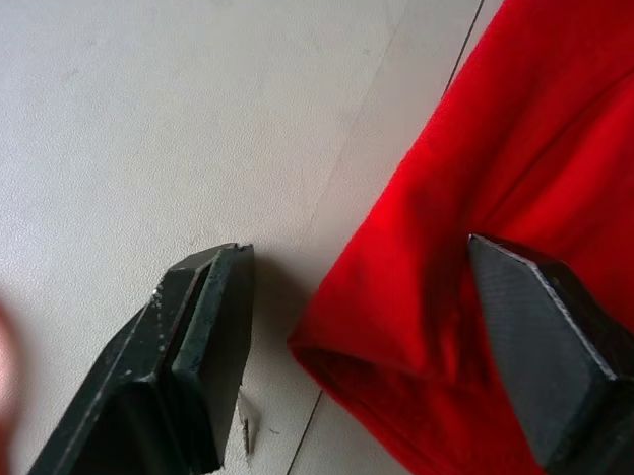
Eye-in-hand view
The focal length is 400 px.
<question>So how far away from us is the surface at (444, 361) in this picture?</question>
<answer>Roughly 0.087 m from the viewpoint.</answer>
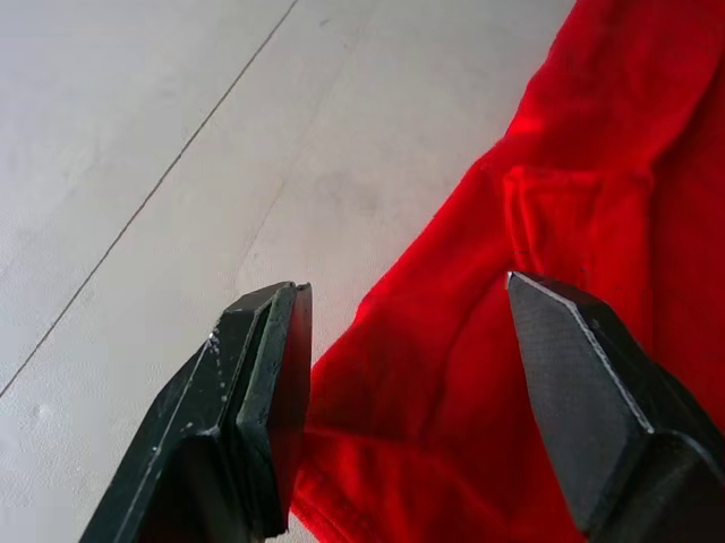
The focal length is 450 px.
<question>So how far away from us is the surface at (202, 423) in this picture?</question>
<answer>Roughly 0.057 m from the viewpoint.</answer>
